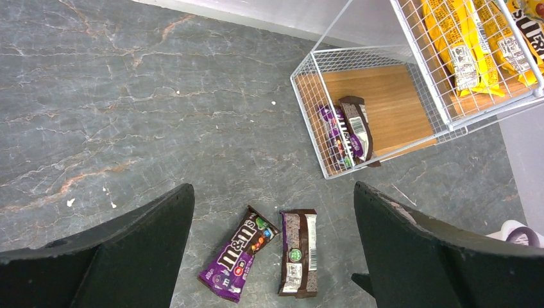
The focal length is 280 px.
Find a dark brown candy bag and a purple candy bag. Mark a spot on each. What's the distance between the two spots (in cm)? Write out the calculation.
Dark brown candy bag: pixel (299, 262), depth ≈ 40.3 cm
Purple candy bag: pixel (223, 276), depth ≈ 35.8 cm
Difference across the image ≈ 10.2 cm
Depth difference = 40.3 - 35.8 = 4.5 cm
Distance = √(difference across the image² + depth difference²) = √(10.2² + 4.5²) = 11.1 cm
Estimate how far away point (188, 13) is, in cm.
47.1
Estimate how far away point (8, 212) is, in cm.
31.6
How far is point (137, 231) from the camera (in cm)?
8.8
